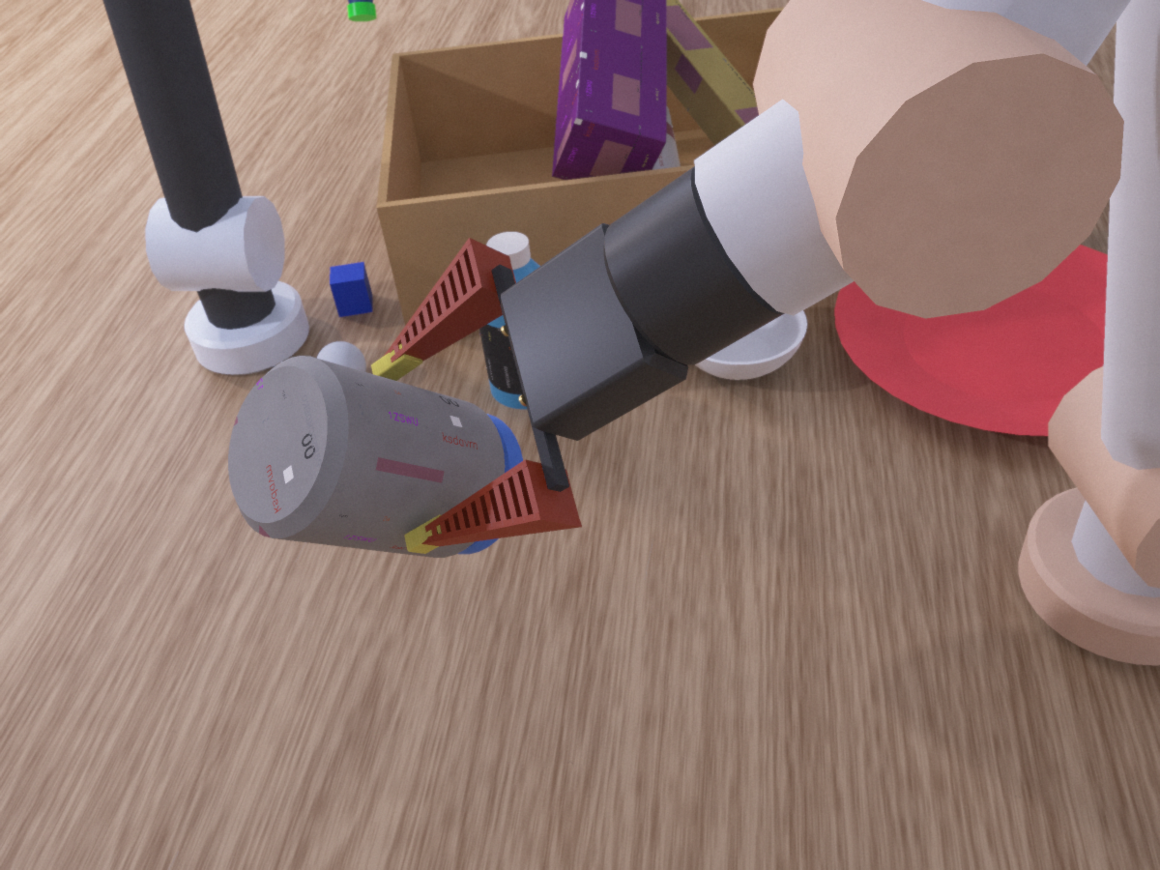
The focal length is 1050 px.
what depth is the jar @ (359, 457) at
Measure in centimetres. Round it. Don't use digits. forty-three centimetres
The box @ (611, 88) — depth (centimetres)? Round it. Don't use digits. eighty-three centimetres
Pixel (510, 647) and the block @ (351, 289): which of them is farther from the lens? the block @ (351, 289)
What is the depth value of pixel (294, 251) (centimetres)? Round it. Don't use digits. one hundred one centimetres
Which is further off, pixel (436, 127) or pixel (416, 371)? pixel (436, 127)
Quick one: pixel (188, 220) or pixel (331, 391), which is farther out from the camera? pixel (188, 220)
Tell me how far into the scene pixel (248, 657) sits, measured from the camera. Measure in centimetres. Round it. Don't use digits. sixty-six centimetres
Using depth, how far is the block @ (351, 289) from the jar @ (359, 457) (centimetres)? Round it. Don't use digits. fifty-one centimetres
